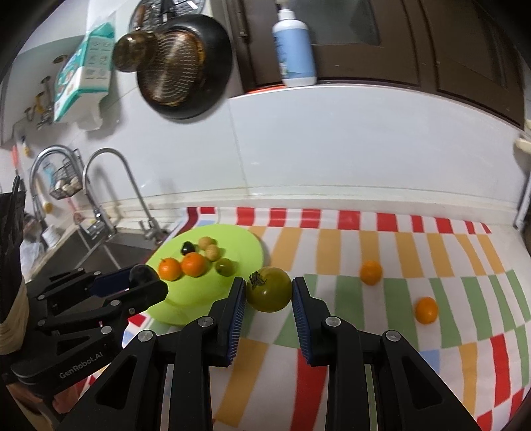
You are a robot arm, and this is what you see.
Which one is closer to the lens, the large orange at (194, 262) or the green tomato at (268, 292), in this image? Tell me briefly.
Answer: The green tomato sits closer.
Before I do anything, I need to know how wide the green tomato at (268, 292) is. Tell me briefly.
Answer: About 2.7 centimetres, judging by the image.
Find the real distance, not the image one, between the large orange at (194, 262) and the dark fruit at (189, 247). Tell me briefly.
Answer: roughly 5.6 centimetres
How far from the green tomato at (268, 292) is the green plate at (190, 297)? Tell me briefly.
Answer: Close to 21.3 centimetres.
How far is the green plate from me, looking through this camera? Tell me briefly.
Answer: It's 27.4 centimetres away.
